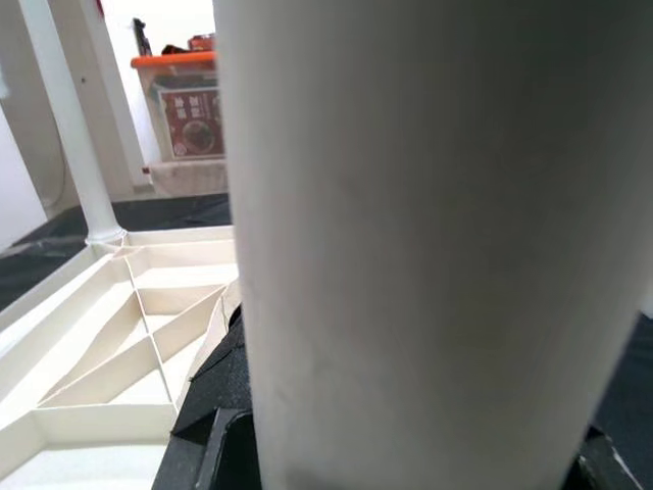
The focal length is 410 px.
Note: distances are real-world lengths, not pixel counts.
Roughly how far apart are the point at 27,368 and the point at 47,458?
11.9 centimetres

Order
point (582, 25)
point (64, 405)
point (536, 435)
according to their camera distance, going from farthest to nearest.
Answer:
1. point (64, 405)
2. point (536, 435)
3. point (582, 25)

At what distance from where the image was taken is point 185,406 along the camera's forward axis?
0.224ft

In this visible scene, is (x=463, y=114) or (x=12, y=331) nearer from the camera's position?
(x=463, y=114)

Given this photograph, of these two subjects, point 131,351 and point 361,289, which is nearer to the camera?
point 361,289

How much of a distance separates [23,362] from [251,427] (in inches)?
15.68

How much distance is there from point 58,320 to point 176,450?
1.413 ft

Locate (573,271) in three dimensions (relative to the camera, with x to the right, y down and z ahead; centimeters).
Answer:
(2.7, 0.3, 4.6)

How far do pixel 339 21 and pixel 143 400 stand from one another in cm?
34.1

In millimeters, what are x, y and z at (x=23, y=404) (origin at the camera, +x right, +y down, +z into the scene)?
(-242, 130, 327)

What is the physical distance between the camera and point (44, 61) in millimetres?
459

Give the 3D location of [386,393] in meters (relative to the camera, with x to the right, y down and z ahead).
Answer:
(0.007, 0.020, 0.053)

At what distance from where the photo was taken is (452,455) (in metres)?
0.06

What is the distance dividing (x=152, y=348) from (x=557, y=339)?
0.36m

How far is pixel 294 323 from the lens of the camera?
0.05 metres

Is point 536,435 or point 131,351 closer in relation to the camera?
point 536,435

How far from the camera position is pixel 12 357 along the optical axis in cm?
35.6

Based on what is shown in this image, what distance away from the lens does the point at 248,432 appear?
6.7 centimetres

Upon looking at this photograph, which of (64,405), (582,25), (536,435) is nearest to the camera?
(582,25)

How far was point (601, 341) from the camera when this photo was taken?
5.2cm

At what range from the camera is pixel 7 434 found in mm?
270

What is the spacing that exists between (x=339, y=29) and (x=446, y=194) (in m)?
0.02

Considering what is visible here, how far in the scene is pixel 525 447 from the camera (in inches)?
2.24
